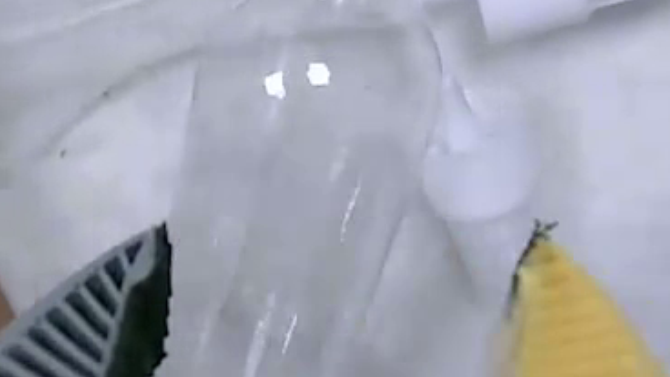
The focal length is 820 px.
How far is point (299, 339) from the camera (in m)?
0.204
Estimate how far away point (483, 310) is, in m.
0.189
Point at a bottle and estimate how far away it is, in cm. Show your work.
Location: (314, 110)
Edge pixels: (186, 153), (409, 205)
Size in pixels = √((409 − 186)² + (205 − 153)²) = 229 px
Actual size ≈ 5.2 cm
Depth = focal length × actual size ÷ size in pixels = 820 × 5.2 ÷ 229 = 18.6 cm
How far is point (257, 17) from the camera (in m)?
0.174
